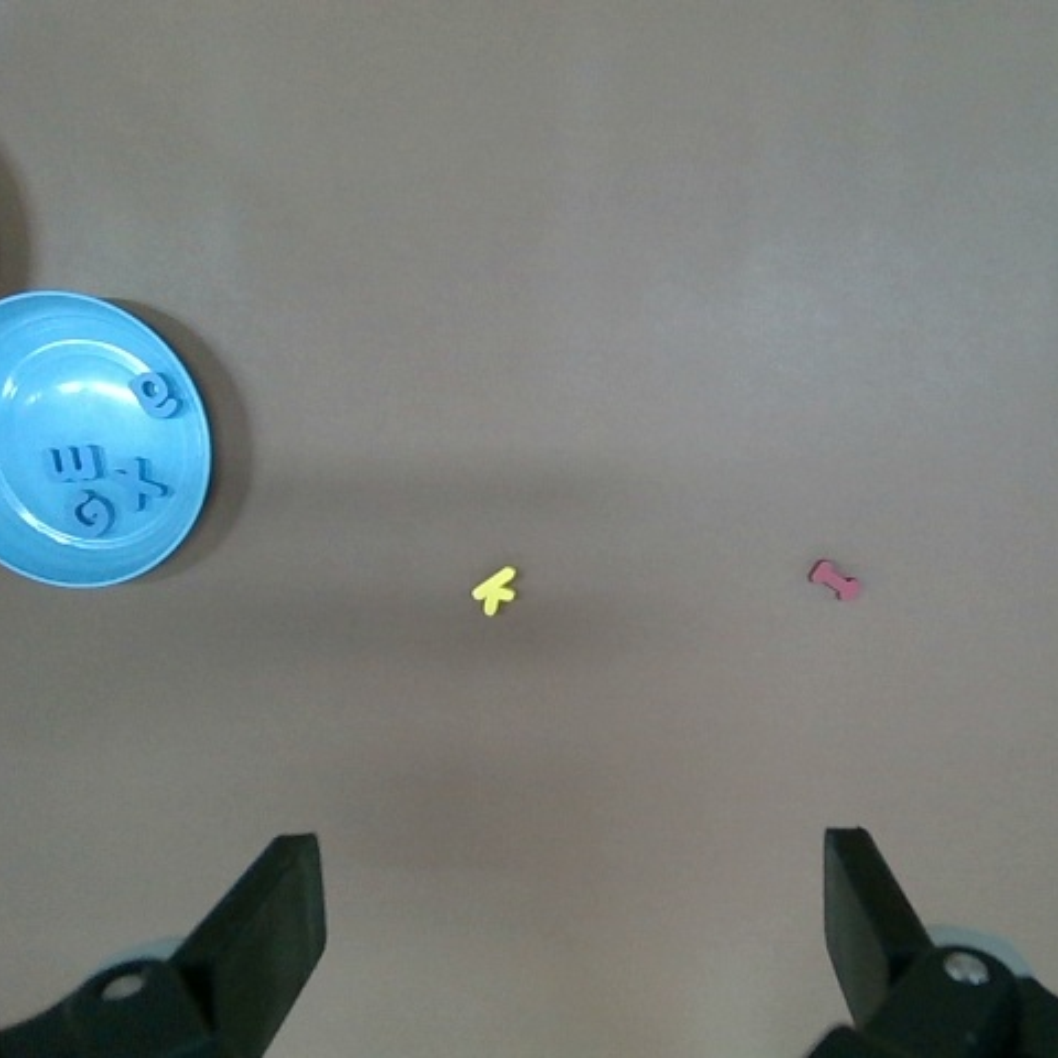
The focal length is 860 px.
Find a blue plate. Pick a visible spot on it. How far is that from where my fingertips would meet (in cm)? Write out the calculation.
Where the fingertips would meet: at (574, 843), depth ≈ 16.4 cm
Blue plate: at (69, 457), depth ≈ 58.8 cm
Forward = object depth - fingertip depth = 58.8 - 16.4 = 42.4 cm
Right of the fingertips ≈ -37.9 cm
Down from the fingertips ≈ -11.2 cm
Total distance = sqrt(forward^2 + right^2 + down^2) = sqrt(42.4^2 + (-37.9)^2 + (-11.2)^2) = 58.0 cm
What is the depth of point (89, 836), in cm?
64.2
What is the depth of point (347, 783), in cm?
62.5
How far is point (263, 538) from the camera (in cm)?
59.6
